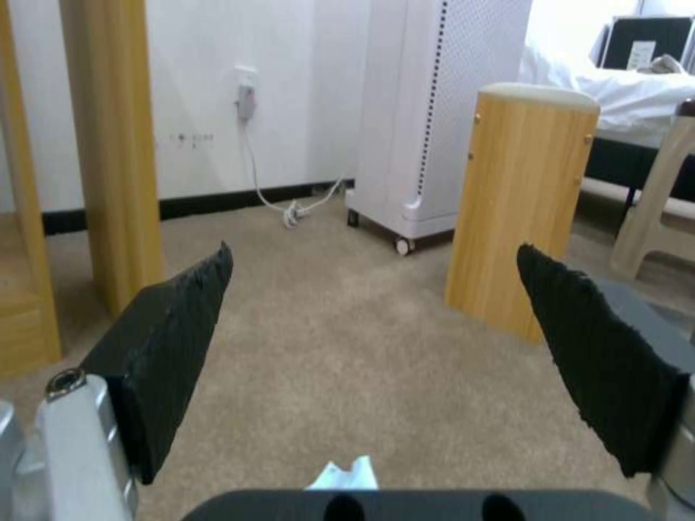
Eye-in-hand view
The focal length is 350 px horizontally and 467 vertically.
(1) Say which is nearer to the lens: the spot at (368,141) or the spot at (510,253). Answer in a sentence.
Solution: Depth-wise, of the spot at (368,141) and the spot at (510,253), the nearer is the spot at (510,253).
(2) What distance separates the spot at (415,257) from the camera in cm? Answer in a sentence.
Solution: The distance between the lens and the spot at (415,257) is 95.6 centimeters.
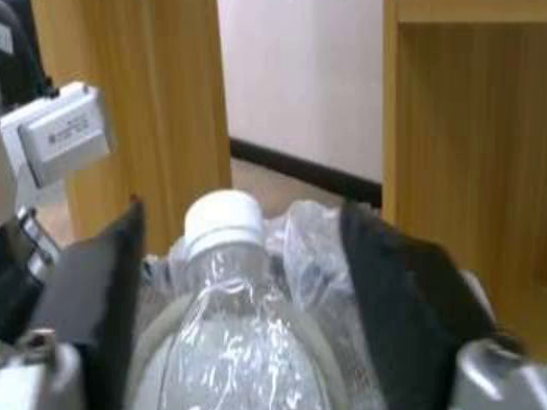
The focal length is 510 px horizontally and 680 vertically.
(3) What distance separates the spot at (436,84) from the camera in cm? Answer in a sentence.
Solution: The distance between the lens and the spot at (436,84) is 40.9 centimeters.
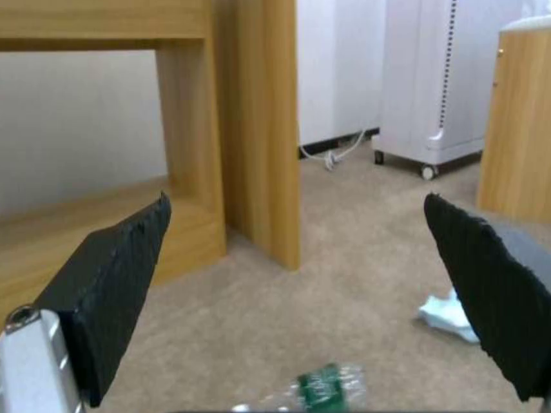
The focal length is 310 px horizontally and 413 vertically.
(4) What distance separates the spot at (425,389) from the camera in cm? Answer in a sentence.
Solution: The distance between the lens and the spot at (425,389) is 37.3 centimeters.
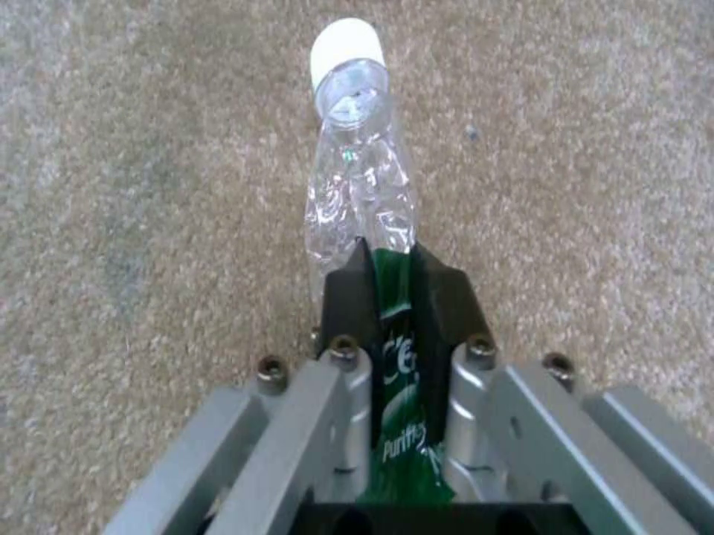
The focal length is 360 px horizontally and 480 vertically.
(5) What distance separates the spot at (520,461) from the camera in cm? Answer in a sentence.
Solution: The distance between the lens and the spot at (520,461) is 7.3 centimeters.
